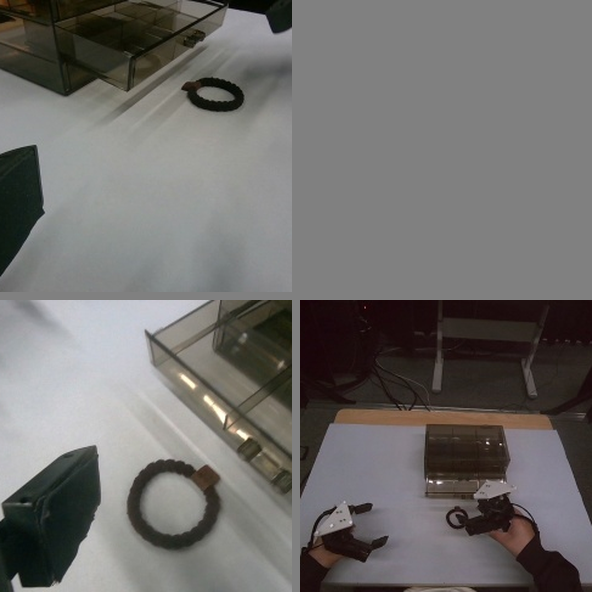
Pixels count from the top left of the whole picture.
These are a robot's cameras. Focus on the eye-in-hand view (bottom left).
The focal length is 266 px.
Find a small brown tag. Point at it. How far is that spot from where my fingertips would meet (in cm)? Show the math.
Where the fingertips would meet: pixel (204, 461), depth ≈ 11.2 cm
Small brown tag: pixel (206, 477), depth ≈ 18.1 cm
Ahead = object depth - fingertip depth = 18.1 - 11.2 = 6.9 cm
Right of the fingertips ≈ 0.7 cm
Down from the fingertips ≈ 1.5 cm
Total distance = sqrt(ahead^2 + right^2 + down^2) = sqrt(6.9^2 + 0.7^2 + 1.5^2) = 7.1 cm
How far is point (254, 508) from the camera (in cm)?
17.6
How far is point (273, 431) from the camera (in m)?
0.208
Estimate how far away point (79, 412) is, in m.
0.210
